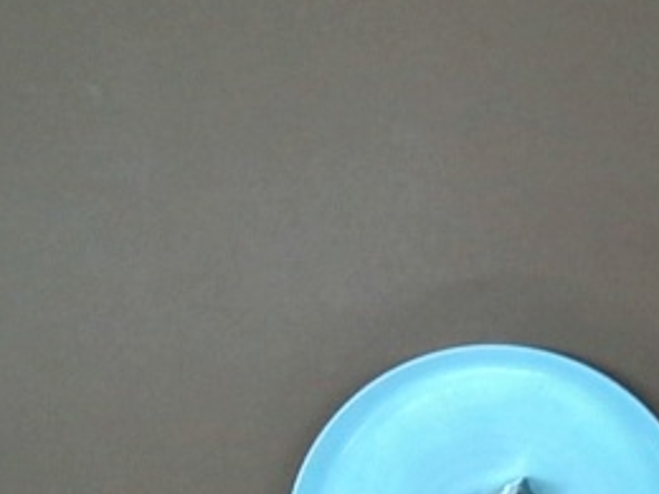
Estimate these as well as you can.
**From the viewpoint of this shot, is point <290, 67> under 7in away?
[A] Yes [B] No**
B

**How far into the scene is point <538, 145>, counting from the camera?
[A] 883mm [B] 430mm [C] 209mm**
B

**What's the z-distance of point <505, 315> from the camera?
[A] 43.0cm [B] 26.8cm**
A

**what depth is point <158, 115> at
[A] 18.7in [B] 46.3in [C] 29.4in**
A

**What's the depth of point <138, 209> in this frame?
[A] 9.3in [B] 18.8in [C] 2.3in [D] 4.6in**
B

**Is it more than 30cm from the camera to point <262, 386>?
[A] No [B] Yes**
B

